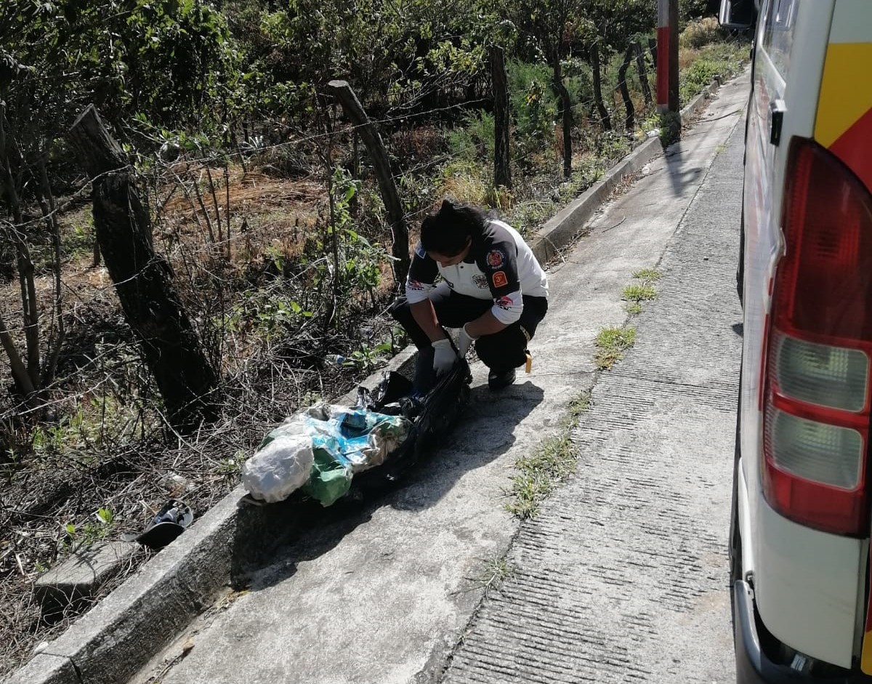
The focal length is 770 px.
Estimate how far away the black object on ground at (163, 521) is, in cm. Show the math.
Edge pixels: (140, 545), (188, 506)
True size ≈ 24.7 cm
Size in pixels = √((188 - 140)² + (545 - 506)²) = 62 px
Depth = focal length × true size / size in pixels = 770 × 24.7 / 62 = 306.8 cm
